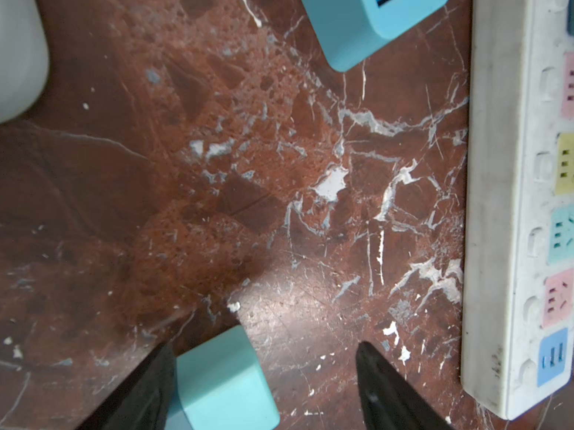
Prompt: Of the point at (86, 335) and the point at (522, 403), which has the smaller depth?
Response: the point at (86, 335)

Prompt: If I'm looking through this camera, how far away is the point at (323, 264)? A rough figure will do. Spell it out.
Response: one hundred forty-one millimetres

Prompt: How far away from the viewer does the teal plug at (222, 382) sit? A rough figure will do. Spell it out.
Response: ninety-three millimetres

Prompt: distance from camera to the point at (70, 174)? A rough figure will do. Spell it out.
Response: eighty-eight millimetres

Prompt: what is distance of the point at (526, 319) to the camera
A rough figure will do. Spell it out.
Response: one hundred seventy-one millimetres

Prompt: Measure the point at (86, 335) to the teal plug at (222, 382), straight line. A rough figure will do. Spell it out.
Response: sixty-one millimetres

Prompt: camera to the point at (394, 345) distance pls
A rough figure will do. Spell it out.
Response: one hundred seventy-two millimetres

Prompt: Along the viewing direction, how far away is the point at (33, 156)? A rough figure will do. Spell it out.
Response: eighty-three millimetres

